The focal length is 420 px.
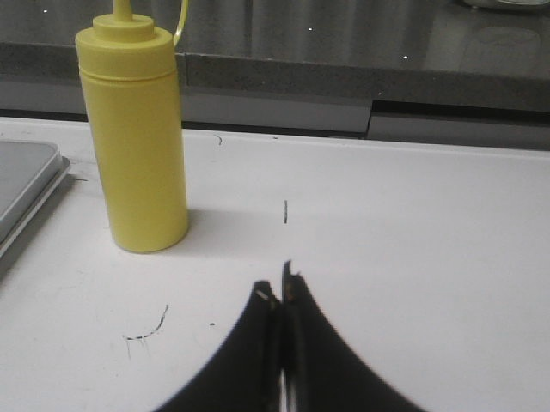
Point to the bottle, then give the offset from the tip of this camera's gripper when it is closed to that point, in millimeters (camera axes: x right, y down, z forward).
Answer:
[136,138], offset (-94, -71, 168)

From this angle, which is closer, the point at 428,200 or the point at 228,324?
the point at 228,324

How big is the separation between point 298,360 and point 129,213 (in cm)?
26.9

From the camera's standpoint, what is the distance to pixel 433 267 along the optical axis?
348 millimetres

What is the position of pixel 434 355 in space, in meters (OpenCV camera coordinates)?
(0.105, 0.104, 0.278)

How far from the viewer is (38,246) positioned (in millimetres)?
342

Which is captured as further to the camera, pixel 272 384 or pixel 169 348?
pixel 169 348

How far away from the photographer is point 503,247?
0.376m

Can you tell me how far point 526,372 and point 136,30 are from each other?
326mm

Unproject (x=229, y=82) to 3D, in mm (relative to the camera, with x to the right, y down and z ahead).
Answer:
(-51, -134, 500)

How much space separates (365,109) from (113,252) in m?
0.337

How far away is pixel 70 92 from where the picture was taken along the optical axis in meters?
0.517

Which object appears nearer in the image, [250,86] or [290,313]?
[290,313]

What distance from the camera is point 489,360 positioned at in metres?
0.277

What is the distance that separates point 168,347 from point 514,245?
1.001 feet

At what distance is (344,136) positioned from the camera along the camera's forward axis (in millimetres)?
545

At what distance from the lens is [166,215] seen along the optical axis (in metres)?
0.331

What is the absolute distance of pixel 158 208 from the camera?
323 millimetres
